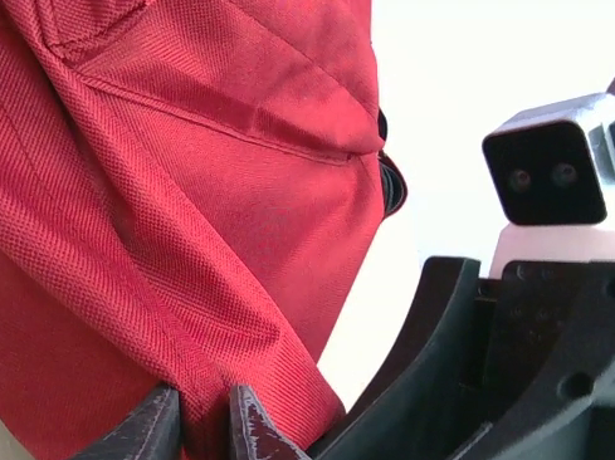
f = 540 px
Estimate how far the red fabric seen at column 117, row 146 sits to the left or right of the gripper tips.
0.026 m left.
How far forward of the tool tip is the red fabric, along the tool axis?
Around 0.057 m forward.
